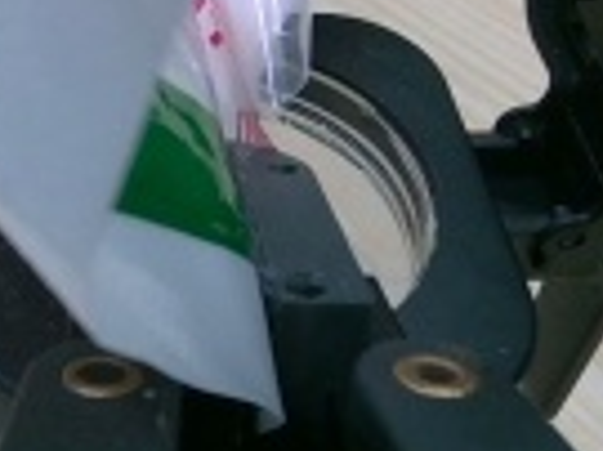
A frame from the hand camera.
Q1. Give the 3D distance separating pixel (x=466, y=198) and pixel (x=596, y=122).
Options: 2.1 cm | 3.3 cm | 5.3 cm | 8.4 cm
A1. 2.1 cm

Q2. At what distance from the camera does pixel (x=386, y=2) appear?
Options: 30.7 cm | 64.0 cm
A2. 30.7 cm

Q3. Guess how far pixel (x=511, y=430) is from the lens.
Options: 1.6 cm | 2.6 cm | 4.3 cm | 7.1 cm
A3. 7.1 cm

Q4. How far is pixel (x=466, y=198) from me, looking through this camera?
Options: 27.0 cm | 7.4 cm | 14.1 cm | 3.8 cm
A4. 14.1 cm

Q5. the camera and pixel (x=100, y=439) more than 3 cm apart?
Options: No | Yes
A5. Yes

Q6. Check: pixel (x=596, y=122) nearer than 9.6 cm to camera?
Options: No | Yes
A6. No

